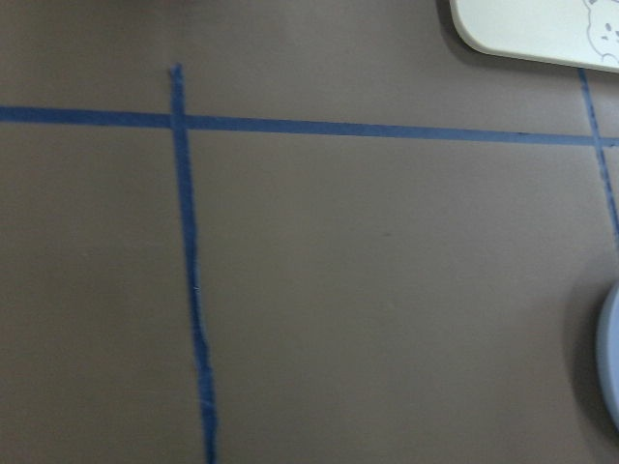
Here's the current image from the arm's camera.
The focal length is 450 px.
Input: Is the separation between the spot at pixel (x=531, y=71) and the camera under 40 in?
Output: Yes.
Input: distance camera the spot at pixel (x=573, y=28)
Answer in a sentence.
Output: The spot at pixel (x=573, y=28) is at a depth of 429 mm.
